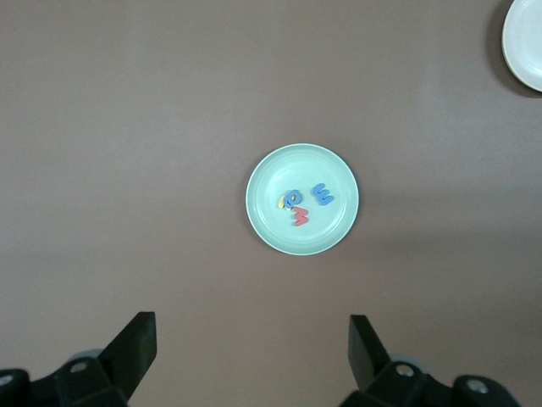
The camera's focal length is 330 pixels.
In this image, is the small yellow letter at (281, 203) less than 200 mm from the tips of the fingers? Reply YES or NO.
NO
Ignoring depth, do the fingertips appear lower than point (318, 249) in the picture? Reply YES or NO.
YES
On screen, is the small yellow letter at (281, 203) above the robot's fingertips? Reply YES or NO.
YES
